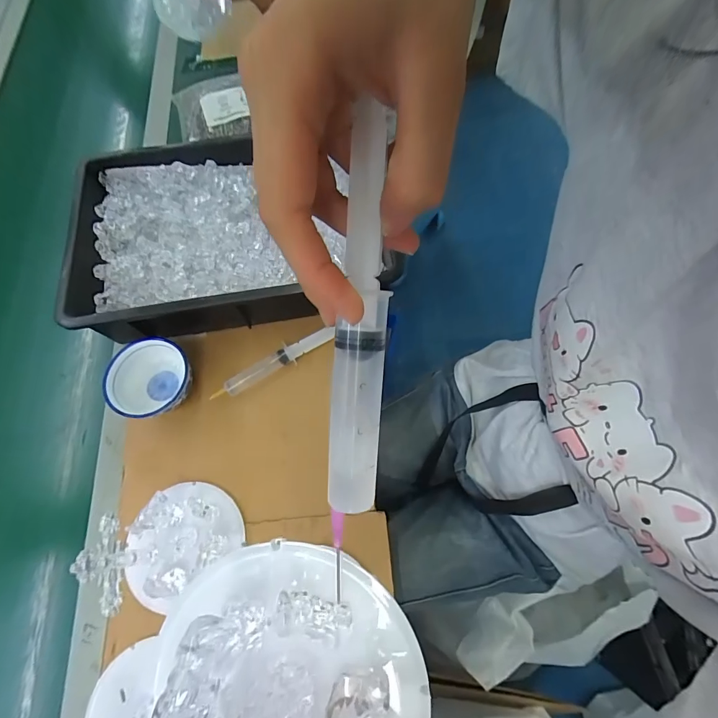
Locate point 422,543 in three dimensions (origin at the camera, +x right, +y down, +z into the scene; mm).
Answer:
(85, 246, 507)

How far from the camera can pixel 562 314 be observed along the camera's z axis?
0.969 feet

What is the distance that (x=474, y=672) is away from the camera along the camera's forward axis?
589 millimetres

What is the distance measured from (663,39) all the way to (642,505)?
0.274m

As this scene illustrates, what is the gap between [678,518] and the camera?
23.6 centimetres

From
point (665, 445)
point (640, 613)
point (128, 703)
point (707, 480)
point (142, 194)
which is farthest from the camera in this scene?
point (640, 613)

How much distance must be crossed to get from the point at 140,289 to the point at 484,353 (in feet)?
1.664

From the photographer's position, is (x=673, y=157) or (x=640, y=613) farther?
(x=640, y=613)

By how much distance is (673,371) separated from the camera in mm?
237

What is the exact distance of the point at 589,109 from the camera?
0.246 m

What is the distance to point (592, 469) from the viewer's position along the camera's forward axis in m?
0.302

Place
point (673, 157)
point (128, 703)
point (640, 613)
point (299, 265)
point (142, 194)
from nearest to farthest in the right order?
point (299, 265) < point (673, 157) < point (128, 703) < point (142, 194) < point (640, 613)

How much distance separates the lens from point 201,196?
56.5cm

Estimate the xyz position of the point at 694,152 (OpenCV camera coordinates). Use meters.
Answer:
(0.172, -0.106, 0.196)

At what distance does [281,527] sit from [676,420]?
15.00 inches

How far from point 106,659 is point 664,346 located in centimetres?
57.0

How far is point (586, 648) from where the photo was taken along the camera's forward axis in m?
0.666

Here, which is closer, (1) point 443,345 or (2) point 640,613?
(1) point 443,345

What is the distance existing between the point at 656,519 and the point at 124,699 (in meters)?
0.499

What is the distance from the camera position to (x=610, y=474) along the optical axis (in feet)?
0.936

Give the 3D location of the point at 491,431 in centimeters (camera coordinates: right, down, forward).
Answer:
(17.7, 9.7, 50.7)

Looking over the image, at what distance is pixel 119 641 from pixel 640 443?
0.523 metres

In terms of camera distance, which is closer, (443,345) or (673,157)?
(673,157)
